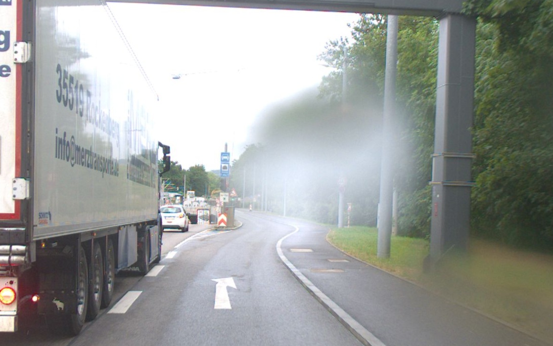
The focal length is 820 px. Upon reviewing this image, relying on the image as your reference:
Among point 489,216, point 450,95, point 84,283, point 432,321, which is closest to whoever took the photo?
point 84,283

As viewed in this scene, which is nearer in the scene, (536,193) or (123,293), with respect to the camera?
(123,293)

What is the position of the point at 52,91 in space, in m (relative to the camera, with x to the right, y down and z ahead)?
(-1.96, -0.68, 7.07)

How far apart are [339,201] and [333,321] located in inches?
2121

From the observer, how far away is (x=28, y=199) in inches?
245

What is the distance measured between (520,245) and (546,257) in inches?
66.2

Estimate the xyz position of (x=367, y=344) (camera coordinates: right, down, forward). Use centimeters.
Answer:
(101, 180, 901)

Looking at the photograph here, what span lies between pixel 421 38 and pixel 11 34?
2656 cm

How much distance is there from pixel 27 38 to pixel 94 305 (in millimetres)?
4868

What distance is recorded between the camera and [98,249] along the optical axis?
1061 cm

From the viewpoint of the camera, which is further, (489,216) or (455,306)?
(489,216)

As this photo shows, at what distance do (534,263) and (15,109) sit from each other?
1854cm

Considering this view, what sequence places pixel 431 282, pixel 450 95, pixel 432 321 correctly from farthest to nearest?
pixel 450 95, pixel 431 282, pixel 432 321

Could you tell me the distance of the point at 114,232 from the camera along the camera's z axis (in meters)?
11.8

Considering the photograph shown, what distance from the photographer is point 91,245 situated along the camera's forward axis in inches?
395

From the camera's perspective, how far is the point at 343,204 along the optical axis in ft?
212

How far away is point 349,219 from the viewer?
54.5 metres

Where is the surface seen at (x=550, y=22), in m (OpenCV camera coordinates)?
(4.85, -2.54, 14.84)

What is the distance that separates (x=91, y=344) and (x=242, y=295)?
17.5ft

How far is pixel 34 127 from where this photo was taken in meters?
6.35

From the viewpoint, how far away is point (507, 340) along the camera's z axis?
29.6ft

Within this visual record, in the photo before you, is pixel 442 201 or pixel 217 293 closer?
pixel 217 293

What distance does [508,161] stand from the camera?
1824 centimetres
